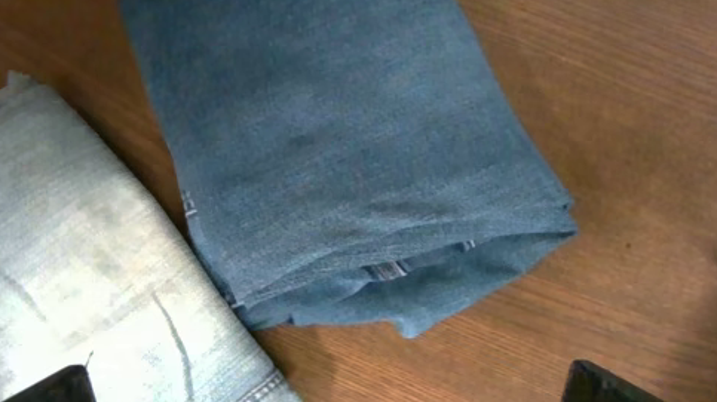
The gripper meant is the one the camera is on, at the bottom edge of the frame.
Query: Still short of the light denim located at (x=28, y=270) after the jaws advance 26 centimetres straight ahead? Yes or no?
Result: No
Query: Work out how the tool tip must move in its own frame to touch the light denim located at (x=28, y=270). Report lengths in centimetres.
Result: 16.4 left, 6.7 down, 14.9 forward
